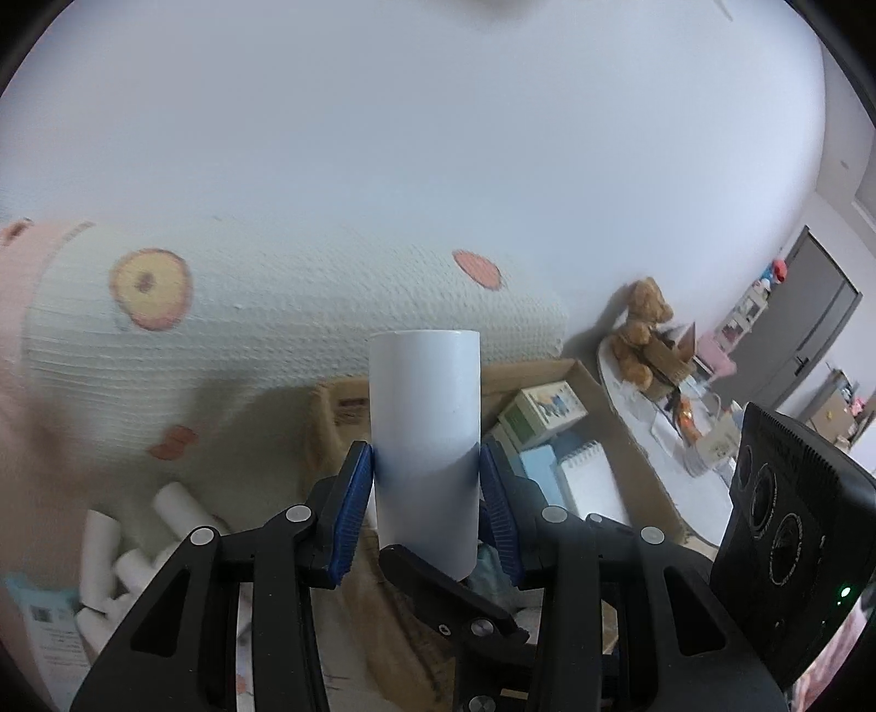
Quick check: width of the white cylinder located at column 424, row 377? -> 3.6 centimetres
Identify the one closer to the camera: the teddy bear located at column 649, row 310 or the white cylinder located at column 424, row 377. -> the white cylinder
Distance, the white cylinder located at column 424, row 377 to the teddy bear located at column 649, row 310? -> 77.6 centimetres
